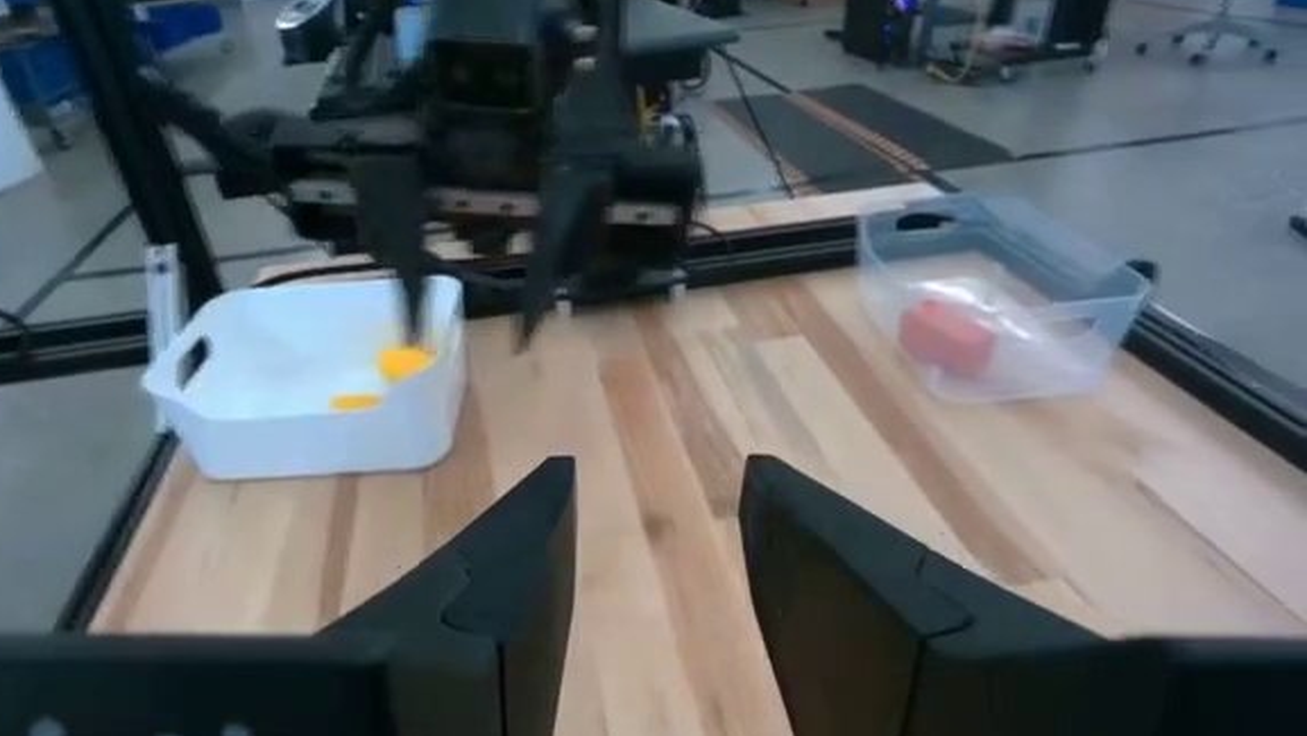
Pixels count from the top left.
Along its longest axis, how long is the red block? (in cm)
6.7 centimetres.
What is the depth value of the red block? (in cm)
51.3 centimetres.
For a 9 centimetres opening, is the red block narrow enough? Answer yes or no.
Yes.
